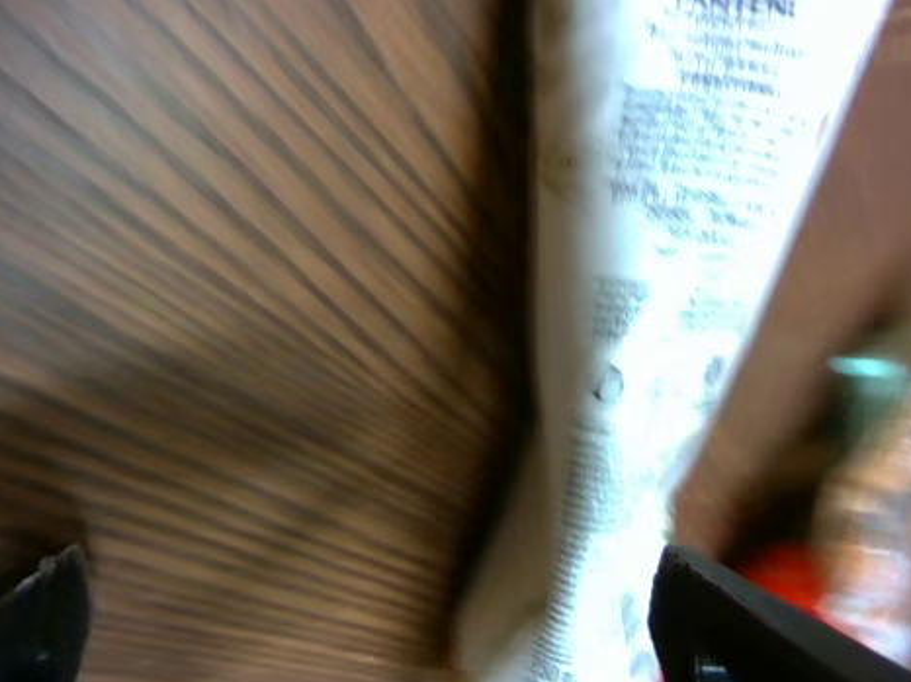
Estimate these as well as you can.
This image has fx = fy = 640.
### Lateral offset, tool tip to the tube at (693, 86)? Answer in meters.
right 0.054

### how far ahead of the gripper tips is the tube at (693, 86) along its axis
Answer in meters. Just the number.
0.041

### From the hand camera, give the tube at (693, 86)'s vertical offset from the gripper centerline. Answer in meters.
up 0.067

